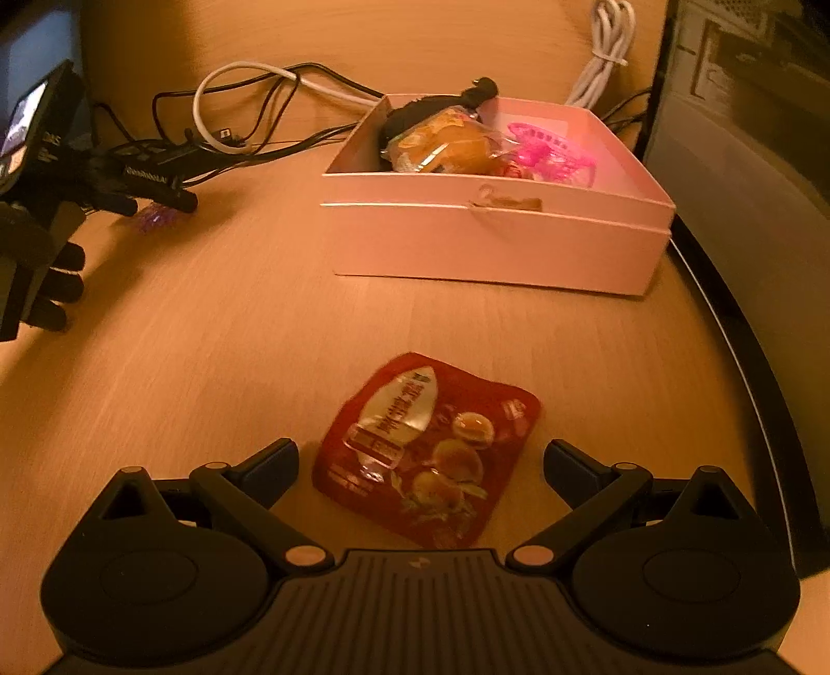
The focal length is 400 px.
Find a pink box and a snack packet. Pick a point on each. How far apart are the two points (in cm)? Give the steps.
Pink box: at (603, 238), depth ≈ 19.9 cm
Snack packet: at (422, 453), depth ≈ 15.0 cm
Gap in the image plane ≈ 14.5 cm
Depth gap = 19.9 - 15.0 = 4.9 cm
Total distance = √(gap in the image plane² + depth gap²) = √(14.5² + 4.9²) = 15.3 cm
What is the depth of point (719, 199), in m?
0.193
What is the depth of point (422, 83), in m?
0.337
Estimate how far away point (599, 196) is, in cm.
18.1
